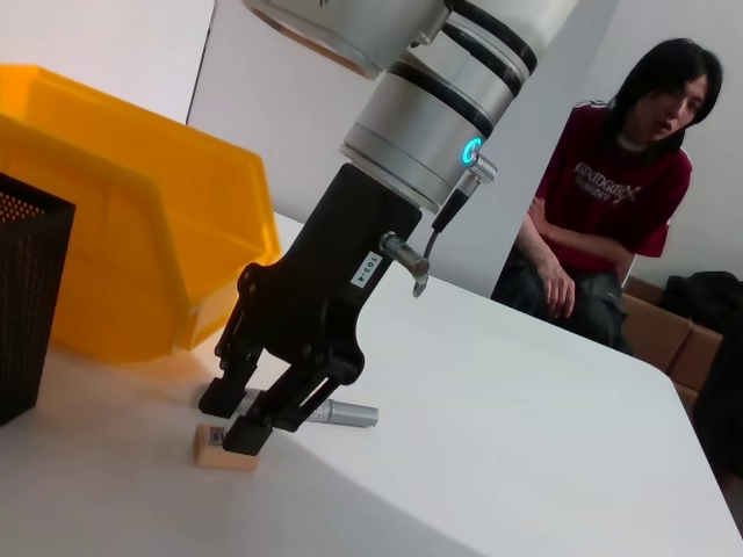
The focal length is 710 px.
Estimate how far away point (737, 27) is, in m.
2.49
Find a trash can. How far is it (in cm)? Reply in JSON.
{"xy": [26, 308], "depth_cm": 31.5}
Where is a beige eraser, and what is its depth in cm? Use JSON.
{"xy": [226, 448], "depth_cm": 35.7}
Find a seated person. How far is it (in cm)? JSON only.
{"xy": [615, 197], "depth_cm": 180.8}
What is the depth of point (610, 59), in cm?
259.9
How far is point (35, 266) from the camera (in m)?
0.31
